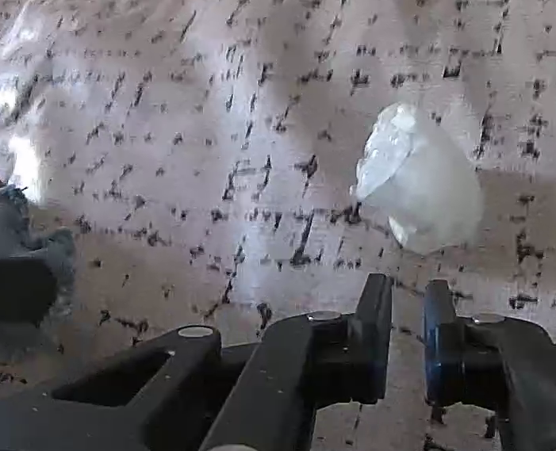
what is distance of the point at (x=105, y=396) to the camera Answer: 8.2 centimeters
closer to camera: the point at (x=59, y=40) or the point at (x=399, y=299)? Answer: the point at (x=399, y=299)
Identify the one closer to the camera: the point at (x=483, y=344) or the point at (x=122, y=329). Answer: the point at (x=483, y=344)
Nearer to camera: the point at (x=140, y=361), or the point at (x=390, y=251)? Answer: the point at (x=140, y=361)
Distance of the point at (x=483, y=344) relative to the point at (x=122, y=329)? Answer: 16.8 centimeters
